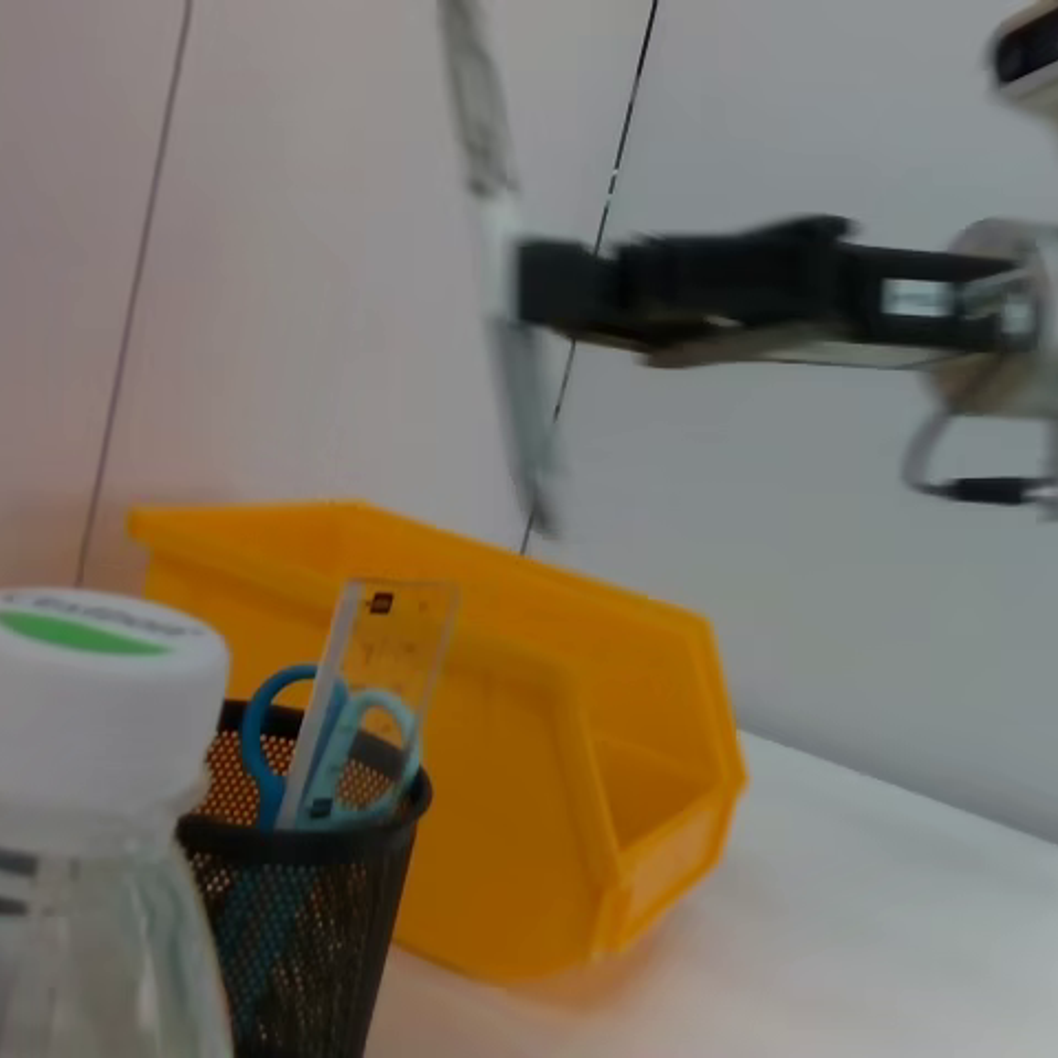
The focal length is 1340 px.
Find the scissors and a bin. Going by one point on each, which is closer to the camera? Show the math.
Scissors: at (322, 810), depth ≈ 31.2 cm
Bin: at (587, 770), depth ≈ 42.5 cm
Depths: 31.2 < 42.5
Closer: scissors
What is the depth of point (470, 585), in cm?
58.3
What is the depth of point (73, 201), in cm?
49.1
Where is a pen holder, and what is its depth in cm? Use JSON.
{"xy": [303, 902], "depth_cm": 30.6}
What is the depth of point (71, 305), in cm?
50.4
